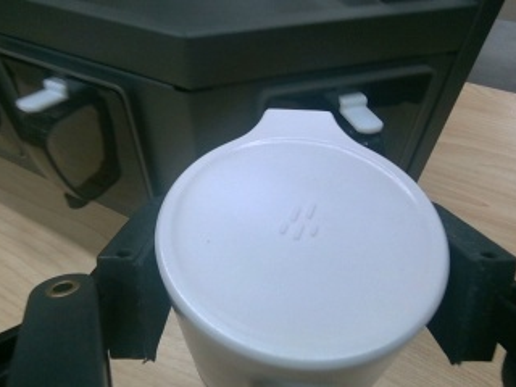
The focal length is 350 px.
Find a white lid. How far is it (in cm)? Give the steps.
Pixel: (302, 250)
Edges: (194, 164), (411, 337)
Apparent size = √((411 − 194)² + (337 − 164)²) = 278 px
Physical size ≈ 5.8 cm
Depth = focal length × physical size / apparent size = 350 × 5.8 / 278 = 7.3 cm
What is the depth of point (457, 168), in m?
0.310
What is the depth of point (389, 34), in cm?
15.4
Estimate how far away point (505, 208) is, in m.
0.279
